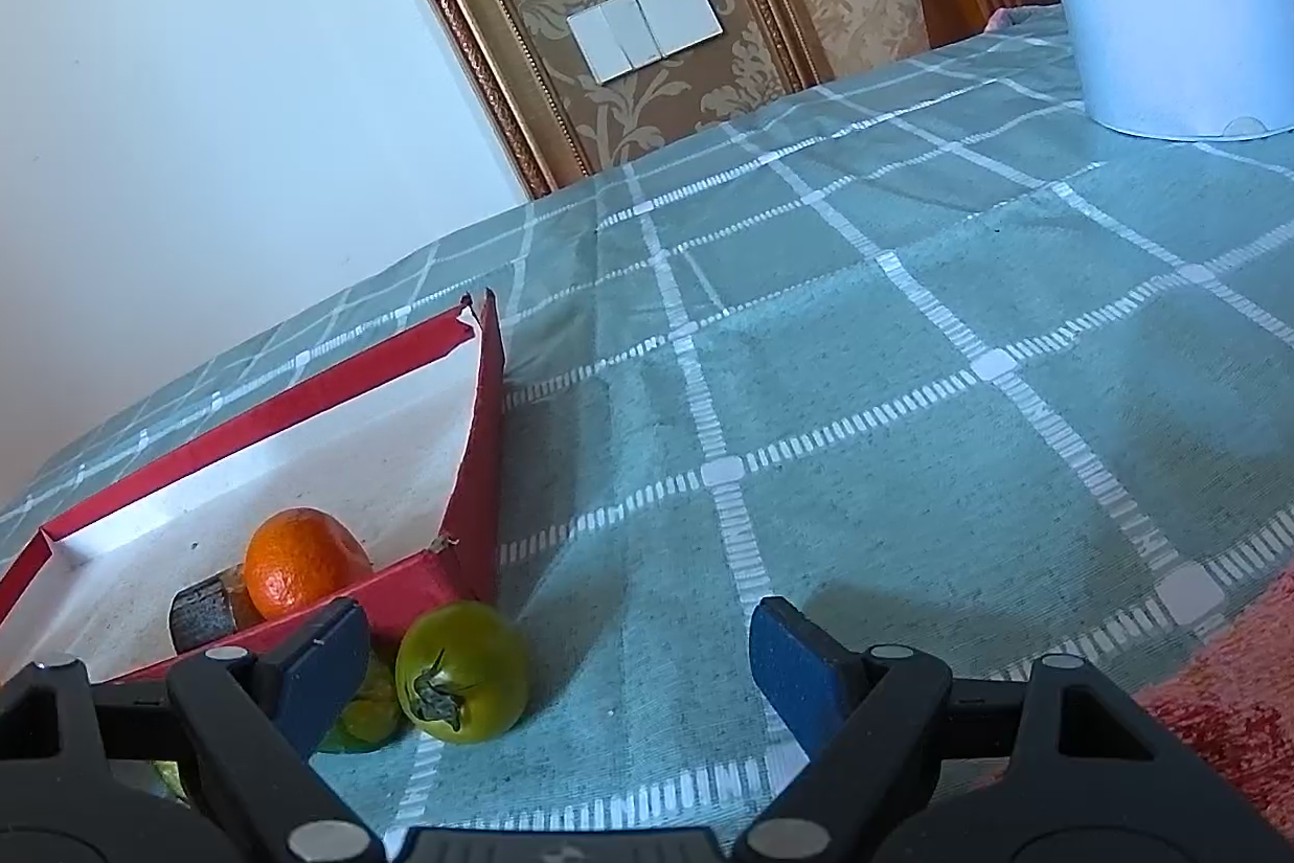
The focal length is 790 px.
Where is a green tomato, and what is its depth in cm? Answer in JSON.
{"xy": [464, 671], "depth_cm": 16.6}
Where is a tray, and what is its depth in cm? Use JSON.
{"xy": [252, 416], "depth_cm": 38.2}
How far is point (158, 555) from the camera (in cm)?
36.1
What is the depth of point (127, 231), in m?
0.854
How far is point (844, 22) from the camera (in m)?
0.923
